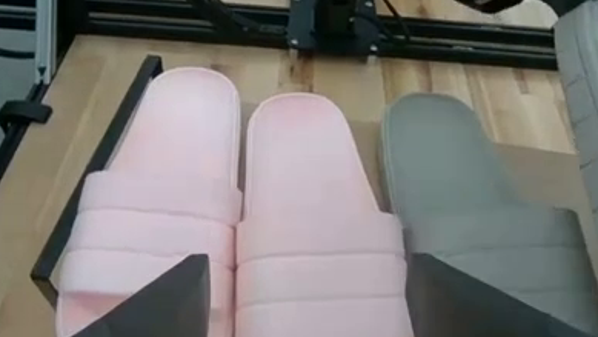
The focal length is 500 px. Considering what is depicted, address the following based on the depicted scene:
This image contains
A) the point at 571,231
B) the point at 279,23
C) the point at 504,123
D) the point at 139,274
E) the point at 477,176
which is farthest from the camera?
the point at 279,23

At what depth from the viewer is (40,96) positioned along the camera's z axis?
0.609 metres

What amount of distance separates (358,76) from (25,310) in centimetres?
48.2

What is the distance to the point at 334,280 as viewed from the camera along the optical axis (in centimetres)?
25.3

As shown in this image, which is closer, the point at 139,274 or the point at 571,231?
the point at 139,274

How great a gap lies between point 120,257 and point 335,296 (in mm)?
111

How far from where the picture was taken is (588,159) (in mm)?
305

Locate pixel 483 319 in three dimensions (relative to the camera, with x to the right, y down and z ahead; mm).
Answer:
(28, 23, 77)

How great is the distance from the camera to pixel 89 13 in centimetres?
71.3

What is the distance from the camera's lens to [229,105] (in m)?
0.344

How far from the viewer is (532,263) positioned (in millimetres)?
276

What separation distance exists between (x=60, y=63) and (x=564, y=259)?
2.054ft

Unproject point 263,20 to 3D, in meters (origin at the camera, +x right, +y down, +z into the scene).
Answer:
(-0.052, -0.213, 0.724)

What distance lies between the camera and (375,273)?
25.7cm

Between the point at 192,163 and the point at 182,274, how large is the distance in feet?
0.731

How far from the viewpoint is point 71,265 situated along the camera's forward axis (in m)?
0.247

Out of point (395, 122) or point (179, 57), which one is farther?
point (179, 57)

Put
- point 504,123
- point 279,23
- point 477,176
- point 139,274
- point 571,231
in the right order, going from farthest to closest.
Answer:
point 279,23
point 504,123
point 477,176
point 571,231
point 139,274

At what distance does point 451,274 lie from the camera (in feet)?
0.310

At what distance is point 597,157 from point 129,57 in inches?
22.24

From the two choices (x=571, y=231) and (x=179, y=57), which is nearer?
(x=571, y=231)

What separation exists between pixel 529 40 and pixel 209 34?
1.504ft

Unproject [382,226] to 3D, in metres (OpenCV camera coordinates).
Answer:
(0.044, 0.032, 0.272)
